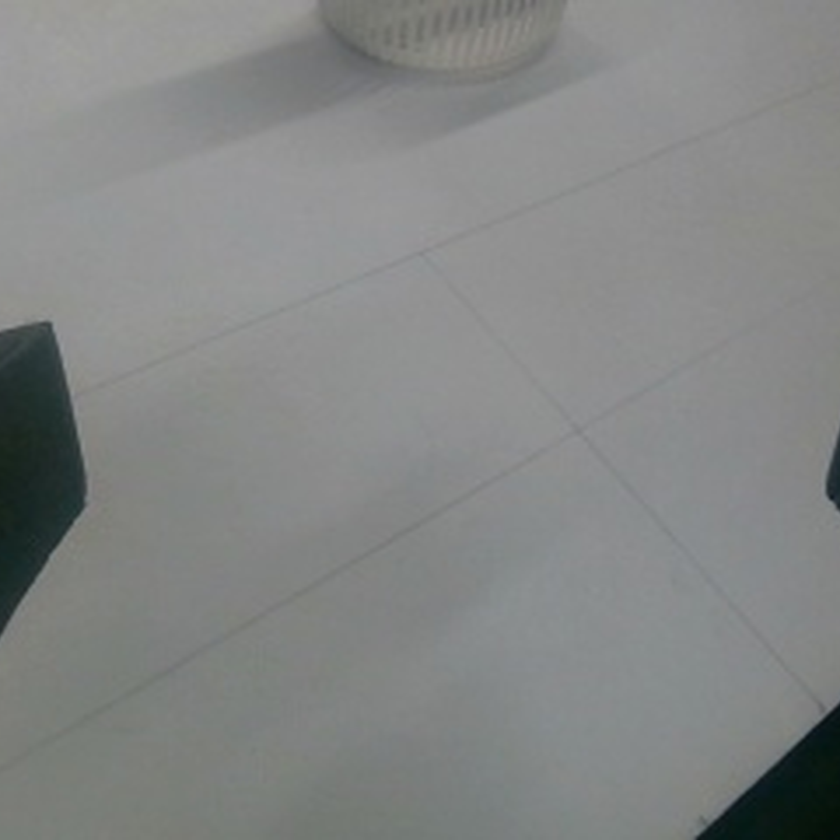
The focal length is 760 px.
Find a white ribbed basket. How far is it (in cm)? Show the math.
Position in the image: (481, 43)
Edge pixels: (344, 35), (551, 35)
Size in pixels = 551 − 344 = 207 px
Real size ≈ 9.9 cm
Distance = focal length × real size ÷ size in pixels = 760 × 9.9 ÷ 207 = 36.3 cm
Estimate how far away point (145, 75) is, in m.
0.333
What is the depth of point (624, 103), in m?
0.360
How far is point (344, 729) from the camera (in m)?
0.196
